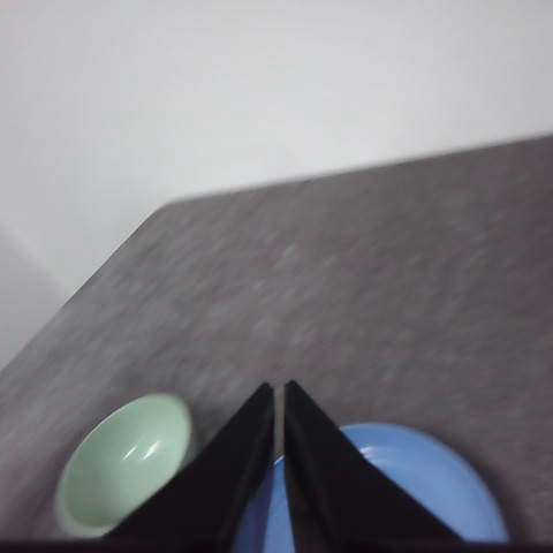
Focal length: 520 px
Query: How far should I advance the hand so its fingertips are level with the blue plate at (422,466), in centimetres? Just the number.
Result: 20.3
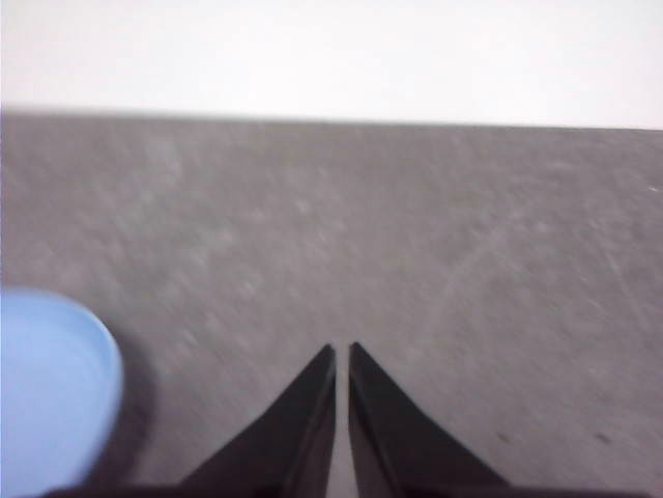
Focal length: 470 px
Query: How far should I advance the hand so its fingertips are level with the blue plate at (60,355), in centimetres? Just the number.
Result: 13.5
